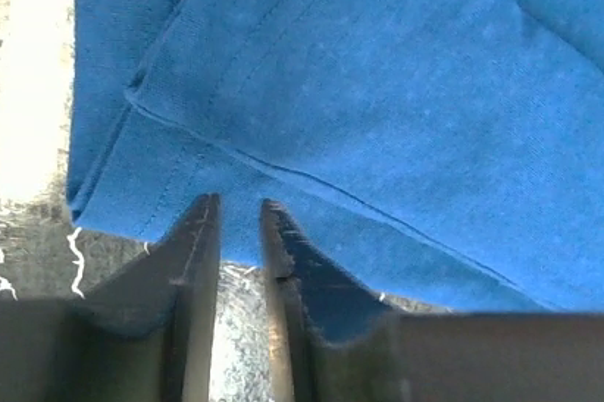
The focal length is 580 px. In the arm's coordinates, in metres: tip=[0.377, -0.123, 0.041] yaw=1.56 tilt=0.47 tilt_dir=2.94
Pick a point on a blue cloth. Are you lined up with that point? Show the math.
Blue cloth: pixel (423, 25)
Spot straight below the gripper: (233, 174)
Offset right in the picture ≈ 0.048 m
Offset up in the picture ≈ 0.047 m
Picture right, in the arm's axes = (cos(yaw), sin(yaw)) = (cos(1.56), sin(1.56)) = (0.011, 1.000)
Picture up, in the arm's axes = (-sin(yaw), cos(yaw)) = (-1.000, 0.011)
Move = offset right · picture right + offset up · picture up = 0.048 · (0.011, 1.000) + 0.047 · (-1.000, 0.011) = (-0.046, 0.049) m
Target = tip + move = (0.377, -0.123) + (-0.046, 0.049) = (0.331, -0.074) m
Distance to move = √((-0.046)² + 0.049²) = 0.067 m
Lined up (within 0.02 m)? 0.067 ≥ 0.02, so no
